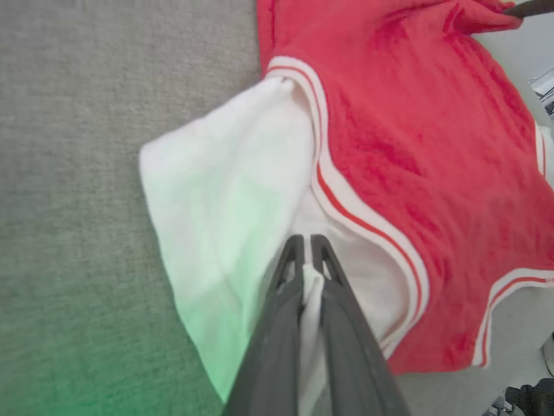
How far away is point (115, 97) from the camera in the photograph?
10.4 centimetres

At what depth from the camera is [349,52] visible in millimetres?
150

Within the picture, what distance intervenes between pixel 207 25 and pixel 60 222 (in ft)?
0.336

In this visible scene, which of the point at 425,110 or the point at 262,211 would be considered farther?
the point at 425,110

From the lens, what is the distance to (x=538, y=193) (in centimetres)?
21.3

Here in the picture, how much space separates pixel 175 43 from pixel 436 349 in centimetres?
18.5

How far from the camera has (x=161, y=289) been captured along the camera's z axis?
9.4 cm

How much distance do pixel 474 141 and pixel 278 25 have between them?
0.159 metres

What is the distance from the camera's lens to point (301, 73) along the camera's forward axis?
124mm

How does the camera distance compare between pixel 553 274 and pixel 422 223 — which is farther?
pixel 553 274

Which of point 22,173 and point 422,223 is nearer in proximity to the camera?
point 22,173

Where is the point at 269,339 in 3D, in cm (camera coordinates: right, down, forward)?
(-0.2, 2.8, 6.2)

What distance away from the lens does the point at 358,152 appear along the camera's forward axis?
0.437 ft

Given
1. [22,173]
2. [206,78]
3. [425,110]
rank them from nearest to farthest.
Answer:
[22,173], [206,78], [425,110]

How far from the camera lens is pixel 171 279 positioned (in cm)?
9.5

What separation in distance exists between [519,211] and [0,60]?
298 mm

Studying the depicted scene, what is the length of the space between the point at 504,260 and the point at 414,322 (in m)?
0.117

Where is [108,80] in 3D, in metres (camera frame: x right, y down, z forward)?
(-0.060, -0.045, 0.105)

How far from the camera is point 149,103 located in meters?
0.108

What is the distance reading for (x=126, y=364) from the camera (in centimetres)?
8.7

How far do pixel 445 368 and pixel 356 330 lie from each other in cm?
11.3

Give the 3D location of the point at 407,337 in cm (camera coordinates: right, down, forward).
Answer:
(5.9, 5.8, 12.3)

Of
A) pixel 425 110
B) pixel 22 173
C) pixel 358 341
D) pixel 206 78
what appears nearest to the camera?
pixel 358 341
